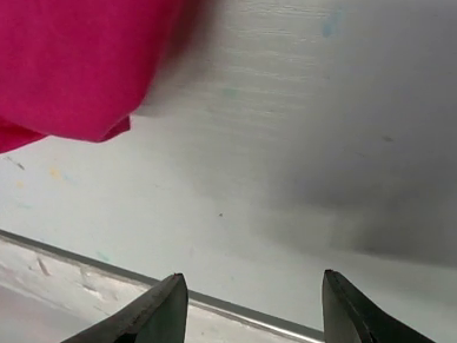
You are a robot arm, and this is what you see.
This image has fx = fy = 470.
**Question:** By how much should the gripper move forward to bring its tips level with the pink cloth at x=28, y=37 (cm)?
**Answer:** 3.3 cm.

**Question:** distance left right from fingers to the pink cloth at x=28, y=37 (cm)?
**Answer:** Left by 5.8 cm.

